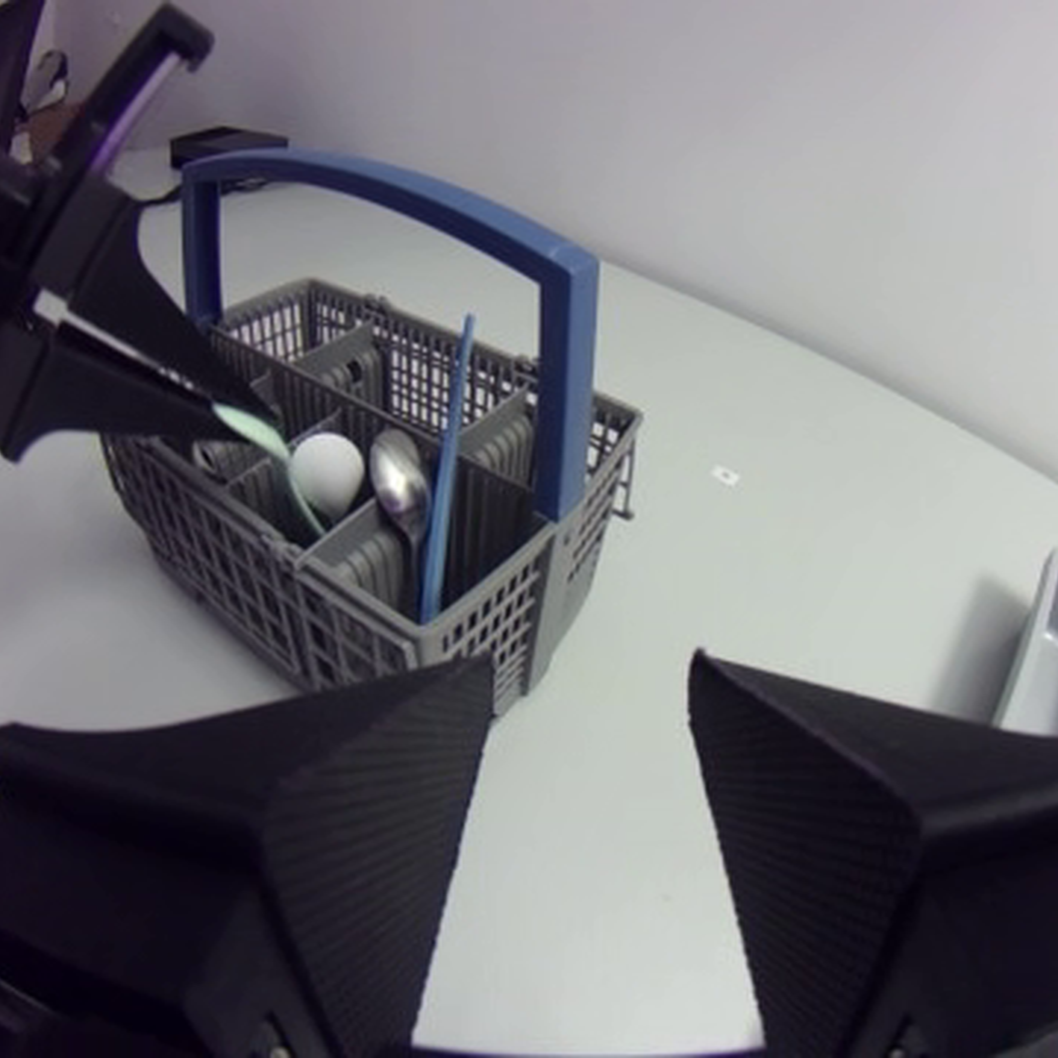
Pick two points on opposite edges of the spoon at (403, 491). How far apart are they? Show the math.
Real span ≈ 4.2 cm
Opposite edges: (384, 434), (420, 542)
Span in pixels = √((420 − 384)² + (542 − 434)²) = 114 px
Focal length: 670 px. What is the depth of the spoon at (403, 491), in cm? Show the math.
Distance = focal length × real span ÷ span in pixels = 670 × 4.2 ÷ 114 = 24.7 cm
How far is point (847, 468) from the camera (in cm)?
49.8
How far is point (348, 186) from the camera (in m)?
0.195
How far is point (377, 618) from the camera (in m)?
0.187
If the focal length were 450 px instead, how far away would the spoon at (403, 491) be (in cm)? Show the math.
Distance = focal length × real span ÷ span in pixels = 450 × 4.2 ÷ 114 = 16.6 cm
